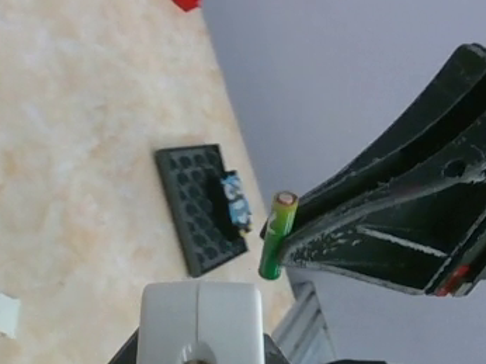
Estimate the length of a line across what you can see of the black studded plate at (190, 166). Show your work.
Physical size ≈ 12.7 cm
Opposite edges: (185, 147), (218, 266)
Size in the image = √((218 - 185)² + (266 - 147)²) = 123 px
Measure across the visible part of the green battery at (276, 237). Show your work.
Physical size ≈ 3.9 cm
Opposite edges: (266, 279), (287, 193)
Size in the image = √((287 - 266)² + (279 - 193)²) = 89 px
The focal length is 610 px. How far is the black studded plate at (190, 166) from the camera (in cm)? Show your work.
Depth = focal length · physical size / size in the image = 610 · 12.7 / 123 = 63.0 cm
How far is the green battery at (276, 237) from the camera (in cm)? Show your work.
Depth = focal length · physical size / size in the image = 610 · 3.9 / 89 = 26.7 cm
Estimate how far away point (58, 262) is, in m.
0.438
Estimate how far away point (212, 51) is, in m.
0.765
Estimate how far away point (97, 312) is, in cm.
46.5
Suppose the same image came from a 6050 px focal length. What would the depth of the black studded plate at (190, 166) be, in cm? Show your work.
Depth = focal length · physical size / size in the image = 6050 · 12.7 / 123 = 624.7 cm
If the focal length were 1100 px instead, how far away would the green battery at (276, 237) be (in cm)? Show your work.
Depth = focal length · physical size / size in the image = 1100 · 3.9 / 89 = 48.2 cm
